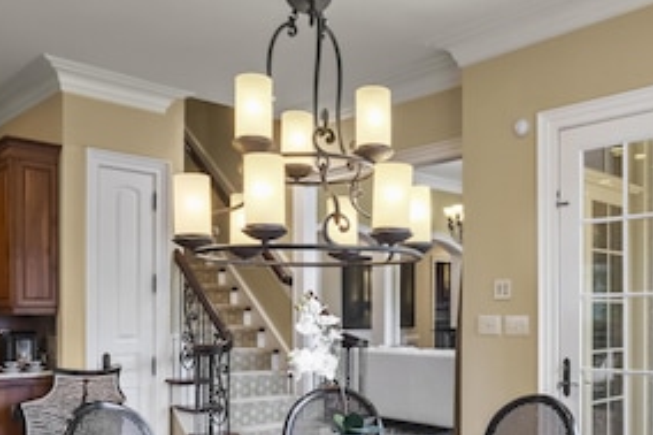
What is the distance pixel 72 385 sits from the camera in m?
4.45

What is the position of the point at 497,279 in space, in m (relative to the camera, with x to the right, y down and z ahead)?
(0.99, 0.37, 3.97)

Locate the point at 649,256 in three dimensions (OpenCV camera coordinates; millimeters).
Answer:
(1602, 199, 3375)

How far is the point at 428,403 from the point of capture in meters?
6.79

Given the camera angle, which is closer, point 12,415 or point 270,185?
point 270,185

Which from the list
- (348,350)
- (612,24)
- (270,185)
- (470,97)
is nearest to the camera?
(270,185)

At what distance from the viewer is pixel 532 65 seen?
401 centimetres

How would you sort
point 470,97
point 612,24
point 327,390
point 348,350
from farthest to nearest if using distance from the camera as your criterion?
1. point 348,350
2. point 470,97
3. point 612,24
4. point 327,390

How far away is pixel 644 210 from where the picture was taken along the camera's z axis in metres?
3.43

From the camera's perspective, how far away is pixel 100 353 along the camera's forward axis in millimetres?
4879

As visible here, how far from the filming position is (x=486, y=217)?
409 centimetres

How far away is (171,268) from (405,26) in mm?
2476

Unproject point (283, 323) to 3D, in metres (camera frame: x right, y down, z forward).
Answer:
(-0.43, 1.11, 7.14)

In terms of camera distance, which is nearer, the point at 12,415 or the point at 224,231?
the point at 12,415

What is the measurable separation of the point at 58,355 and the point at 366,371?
358cm

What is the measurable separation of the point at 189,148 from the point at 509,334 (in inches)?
180

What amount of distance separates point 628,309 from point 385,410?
4228 mm

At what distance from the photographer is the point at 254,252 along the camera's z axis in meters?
2.18

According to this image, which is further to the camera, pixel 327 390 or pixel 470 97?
pixel 470 97

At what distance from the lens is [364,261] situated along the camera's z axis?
2362 millimetres

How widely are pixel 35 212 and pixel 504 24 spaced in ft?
10.5

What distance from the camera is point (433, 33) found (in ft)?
14.1

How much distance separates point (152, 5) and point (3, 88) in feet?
6.69
